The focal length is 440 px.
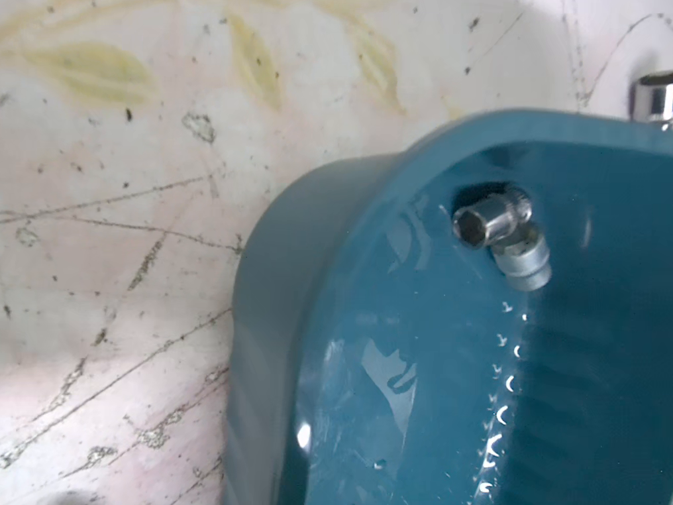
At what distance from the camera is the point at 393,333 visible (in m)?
0.175

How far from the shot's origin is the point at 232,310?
0.139 m

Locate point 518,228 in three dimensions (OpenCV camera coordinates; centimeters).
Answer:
(6.4, -0.7, 17.8)

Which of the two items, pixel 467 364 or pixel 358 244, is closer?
pixel 358 244

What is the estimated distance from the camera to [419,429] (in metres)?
0.193

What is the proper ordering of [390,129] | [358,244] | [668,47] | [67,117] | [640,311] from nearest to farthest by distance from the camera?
[358,244], [67,117], [390,129], [640,311], [668,47]

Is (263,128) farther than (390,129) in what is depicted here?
No

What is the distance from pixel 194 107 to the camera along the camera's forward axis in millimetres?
122

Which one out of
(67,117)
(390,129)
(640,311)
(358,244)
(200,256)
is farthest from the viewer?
(640,311)

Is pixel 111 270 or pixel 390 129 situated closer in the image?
pixel 111 270

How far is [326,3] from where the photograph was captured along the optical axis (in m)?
0.140

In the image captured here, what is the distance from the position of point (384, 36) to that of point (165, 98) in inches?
2.91

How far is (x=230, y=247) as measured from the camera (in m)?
0.135

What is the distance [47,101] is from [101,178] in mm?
20

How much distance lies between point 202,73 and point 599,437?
0.196 m

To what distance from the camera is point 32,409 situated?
11.0 centimetres

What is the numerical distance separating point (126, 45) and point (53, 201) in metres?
0.041

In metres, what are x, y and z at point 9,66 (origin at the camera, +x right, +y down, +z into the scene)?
(-0.076, -0.041, 0.097)

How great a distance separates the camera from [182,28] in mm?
118

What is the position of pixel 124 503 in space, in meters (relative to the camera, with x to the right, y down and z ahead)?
(-0.068, 0.076, 0.129)

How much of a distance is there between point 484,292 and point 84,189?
0.155 m

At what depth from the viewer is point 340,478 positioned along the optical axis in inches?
6.88

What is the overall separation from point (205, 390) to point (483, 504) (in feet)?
0.521
